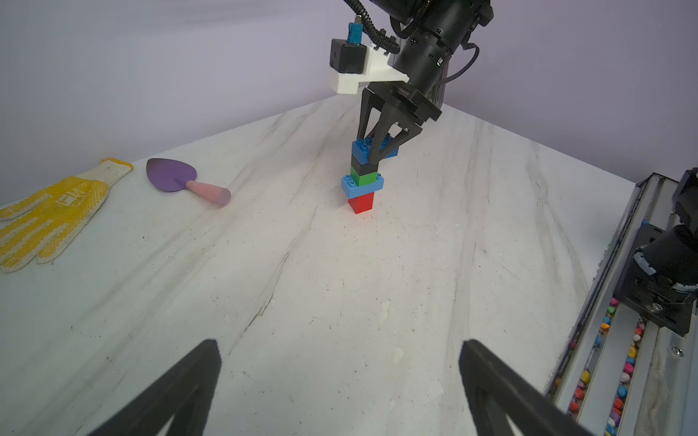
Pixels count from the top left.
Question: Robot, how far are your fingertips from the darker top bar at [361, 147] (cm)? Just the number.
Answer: 30.2

